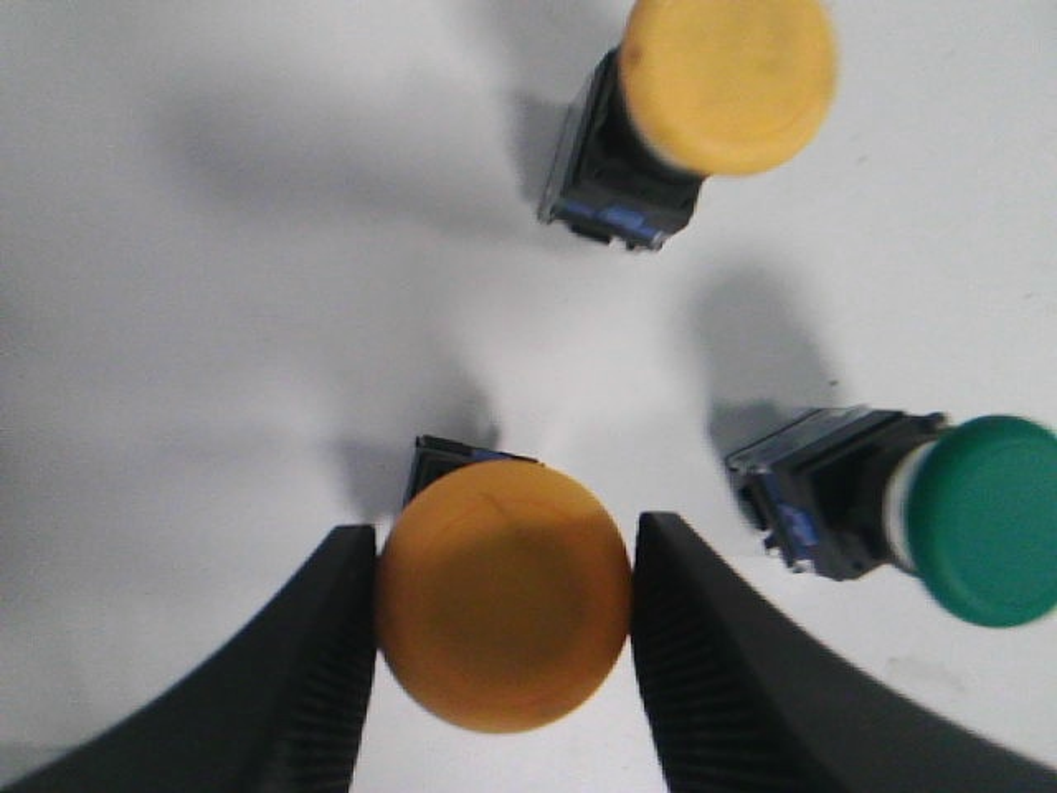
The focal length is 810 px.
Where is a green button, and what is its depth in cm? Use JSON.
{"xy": [981, 504], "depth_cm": 15.0}
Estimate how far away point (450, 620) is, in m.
0.106
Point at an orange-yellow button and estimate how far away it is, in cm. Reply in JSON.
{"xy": [729, 81], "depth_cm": 14.5}
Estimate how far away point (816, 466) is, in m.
0.181
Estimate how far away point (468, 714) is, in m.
0.106
